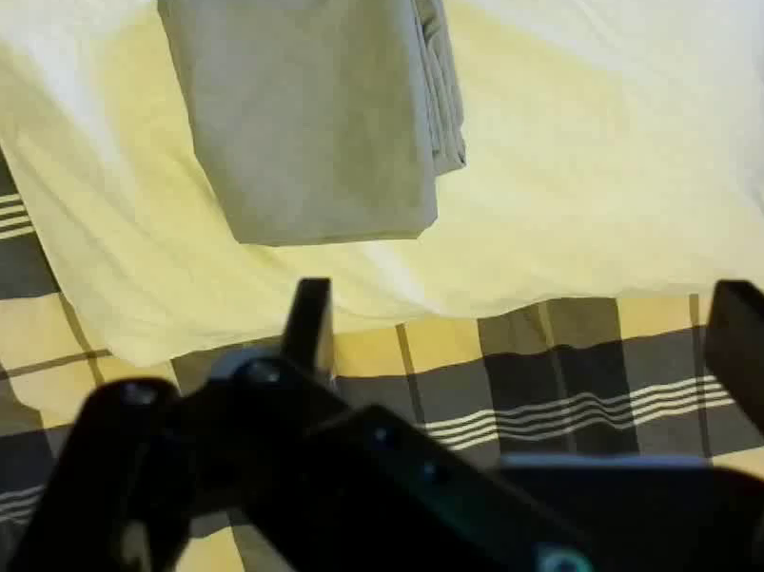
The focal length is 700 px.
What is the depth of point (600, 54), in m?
0.522
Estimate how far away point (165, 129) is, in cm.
55.6
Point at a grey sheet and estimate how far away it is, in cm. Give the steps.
Position in the image: (304, 27)
Edge pixels: (190, 121), (454, 70)
Size in pixels = sqrt((454 - 190)^2 + (121 - 70)^2) = 269 px
Physical size ≈ 20.0 cm
Distance from the camera = focal length * physical size / size in pixels = 700 * 20.0 / 269 = 52.0 cm
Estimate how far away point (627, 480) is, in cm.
9.3
